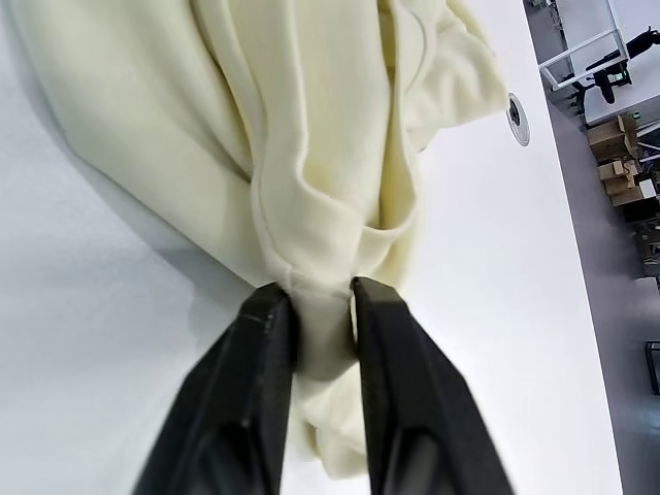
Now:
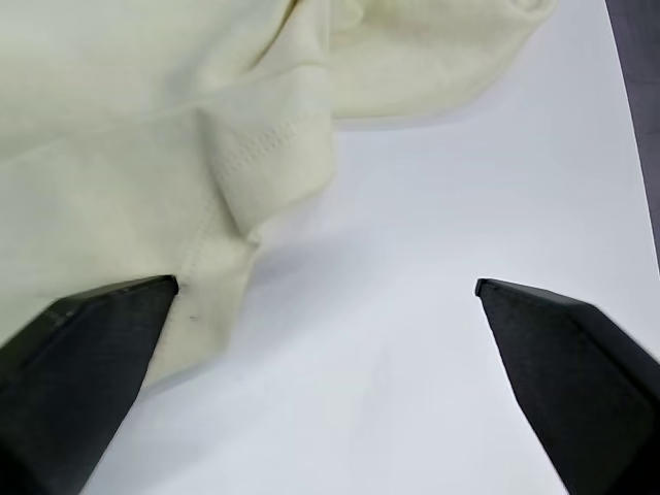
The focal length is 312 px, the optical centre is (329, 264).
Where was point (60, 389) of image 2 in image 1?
on the gripper
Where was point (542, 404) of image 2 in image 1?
on the gripper
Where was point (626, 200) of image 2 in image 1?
[588, 375]
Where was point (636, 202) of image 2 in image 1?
[595, 376]
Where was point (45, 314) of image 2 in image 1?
on the gripper
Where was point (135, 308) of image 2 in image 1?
on the gripper
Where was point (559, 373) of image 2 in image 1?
on the gripper
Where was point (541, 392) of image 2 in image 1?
on the gripper
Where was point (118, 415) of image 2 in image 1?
on the gripper
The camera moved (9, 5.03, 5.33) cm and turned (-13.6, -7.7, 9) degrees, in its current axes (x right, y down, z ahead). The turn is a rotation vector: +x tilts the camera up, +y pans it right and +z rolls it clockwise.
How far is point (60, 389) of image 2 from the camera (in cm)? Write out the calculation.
Same point in image 1: it moves with the camera, so can't triangulate
Depth by eye: about 5.7 cm
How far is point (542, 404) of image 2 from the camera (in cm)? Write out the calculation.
Same point in image 1: it moves with the camera, so can't triangulate
Depth by eye: about 7.1 cm
